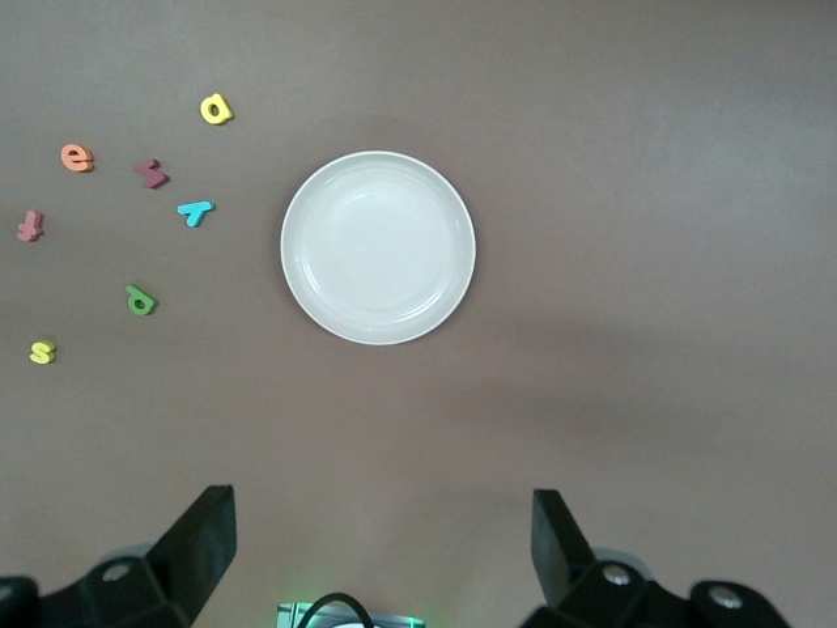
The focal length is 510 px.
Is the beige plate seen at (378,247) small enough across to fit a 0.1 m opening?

no

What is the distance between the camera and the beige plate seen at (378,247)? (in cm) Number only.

53.6

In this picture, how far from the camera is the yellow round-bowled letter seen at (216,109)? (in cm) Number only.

50.1

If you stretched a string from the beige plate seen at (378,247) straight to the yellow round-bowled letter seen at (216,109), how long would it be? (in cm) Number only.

21.1

